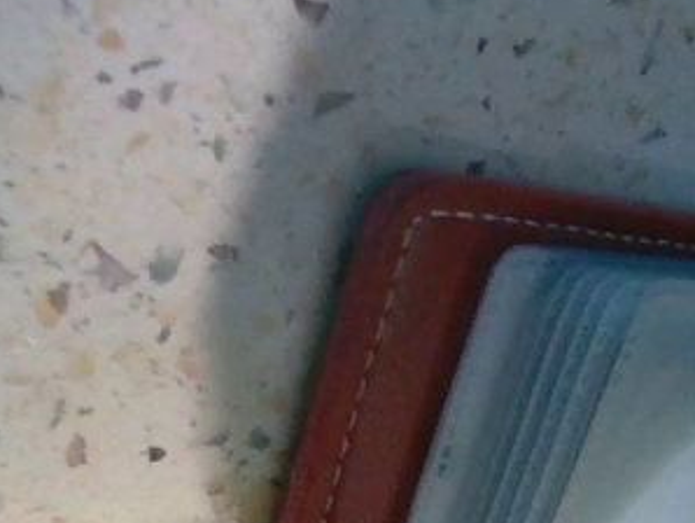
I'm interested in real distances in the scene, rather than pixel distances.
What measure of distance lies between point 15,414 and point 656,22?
0.069 meters

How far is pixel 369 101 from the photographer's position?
2.96 inches

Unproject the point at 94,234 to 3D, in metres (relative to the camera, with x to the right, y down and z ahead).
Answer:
(-0.018, -0.002, 0.066)

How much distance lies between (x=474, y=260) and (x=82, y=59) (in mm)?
39

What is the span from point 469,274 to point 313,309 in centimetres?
1.5

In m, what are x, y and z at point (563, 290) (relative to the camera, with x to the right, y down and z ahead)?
(0.020, 0.003, 0.087)

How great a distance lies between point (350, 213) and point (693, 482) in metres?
0.058

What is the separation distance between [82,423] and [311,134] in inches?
1.15

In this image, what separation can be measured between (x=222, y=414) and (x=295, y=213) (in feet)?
0.061

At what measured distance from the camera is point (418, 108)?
0.257ft

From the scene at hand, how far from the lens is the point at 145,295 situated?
70mm

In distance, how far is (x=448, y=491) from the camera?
8.9cm

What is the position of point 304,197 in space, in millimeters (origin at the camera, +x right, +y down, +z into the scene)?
(-4, -5, 75)

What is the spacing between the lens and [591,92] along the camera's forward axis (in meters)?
0.089

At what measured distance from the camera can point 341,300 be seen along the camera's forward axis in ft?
0.264

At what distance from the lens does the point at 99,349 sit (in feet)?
0.227

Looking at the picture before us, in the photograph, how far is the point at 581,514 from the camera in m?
0.096

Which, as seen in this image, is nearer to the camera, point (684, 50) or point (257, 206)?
point (257, 206)

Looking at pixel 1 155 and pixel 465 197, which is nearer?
pixel 1 155

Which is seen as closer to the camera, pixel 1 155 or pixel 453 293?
pixel 1 155

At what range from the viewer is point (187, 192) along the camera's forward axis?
6.9 centimetres
